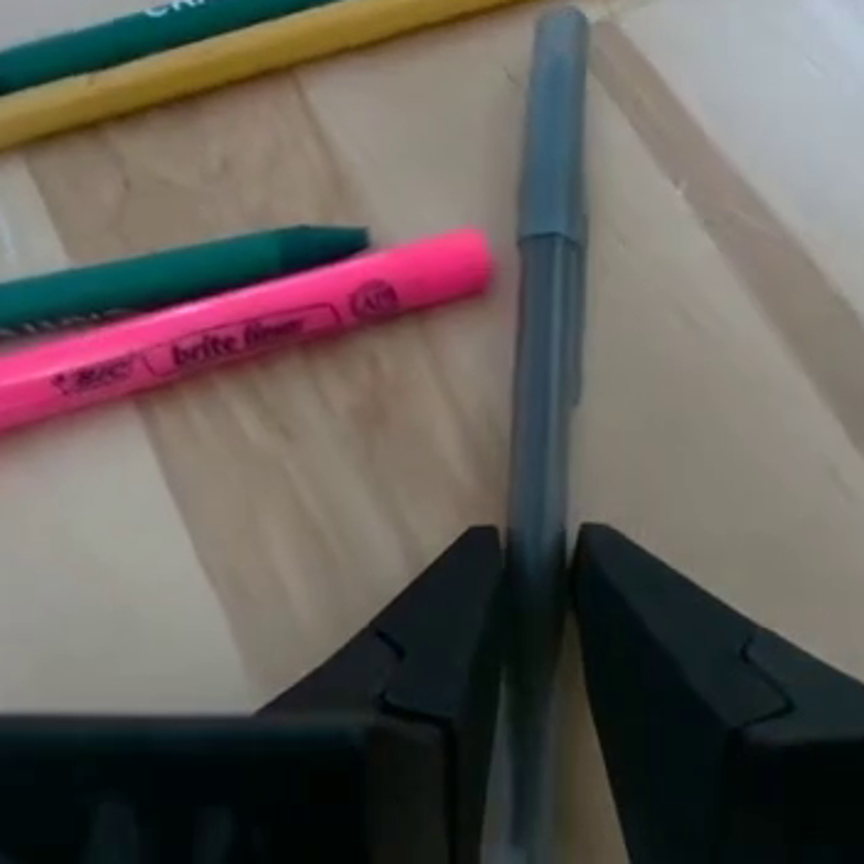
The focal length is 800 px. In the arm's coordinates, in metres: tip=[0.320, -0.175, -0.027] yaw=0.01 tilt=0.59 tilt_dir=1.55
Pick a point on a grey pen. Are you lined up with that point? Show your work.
Grey pen: pixel (542, 323)
Spot straight below the gripper: (547, 568)
Error right in the image ≈ -0.002 m
Error up in the image ≈ 0.027 m
Image right, in the arm's axes = (cos(yaw), sin(yaw)) = (cos(0.01), sin(0.01)) = (1.000, 0.010)
Image up, in the arm's axes = (-sin(yaw), cos(yaw)) = (-0.010, 1.000)
Move = error right × image right + error up × image up = -0.002 × (1.000, 0.010) + 0.027 × (-0.010, 1.000) = (-0.002, 0.027) m
New position = tip + move = (0.320, -0.175) + (-0.002, 0.027) = (0.318, -0.148) m
Length of the move = √((-0.002)² + 0.027²) = 0.027 m
Lined up (within 0.02 m)? 0.027 ≥ 0.02, so no
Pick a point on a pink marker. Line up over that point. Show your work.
Pink marker: pixel (124, 372)
Spot straight below the gripper: (547, 568)
Error right in the image ≈ -0.051 m
Error up in the image ≈ 0.022 m
Image right, in the arm's axes = (cos(yaw), sin(yaw)) = (cos(0.01), sin(0.01)) = (1.000, 0.010)
Image up, in the arm's axes = (-sin(yaw), cos(yaw)) = (-0.010, 1.000)
Move = error right × image right + error up × image up = -0.051 × (1.000, 0.010) + 0.022 × (-0.010, 1.000) = (-0.051, 0.021) m
New position = tip + move = (0.320, -0.175) + (-0.051, 0.021) = (0.269, -0.154) m
Length of the move = √((-0.051)² + 0.021²) = 0.055 m
Lined up to begin with (within 0.02 m)? 0.055 ≥ 0.02, so no
